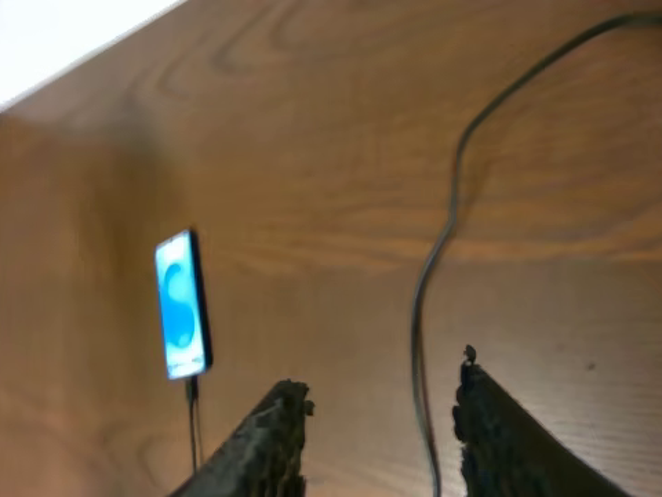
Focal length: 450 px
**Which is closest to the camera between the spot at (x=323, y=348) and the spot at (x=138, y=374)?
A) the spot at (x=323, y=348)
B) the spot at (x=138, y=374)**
A

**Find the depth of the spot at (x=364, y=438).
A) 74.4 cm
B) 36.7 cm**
B

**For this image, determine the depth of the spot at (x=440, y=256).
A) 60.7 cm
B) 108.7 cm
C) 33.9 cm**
C

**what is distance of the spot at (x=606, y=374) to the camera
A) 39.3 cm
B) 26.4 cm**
B

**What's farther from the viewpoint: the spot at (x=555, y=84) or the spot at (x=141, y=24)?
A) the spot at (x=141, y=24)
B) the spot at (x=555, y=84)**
A

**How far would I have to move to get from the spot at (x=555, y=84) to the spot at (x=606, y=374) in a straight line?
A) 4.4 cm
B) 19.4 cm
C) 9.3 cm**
B

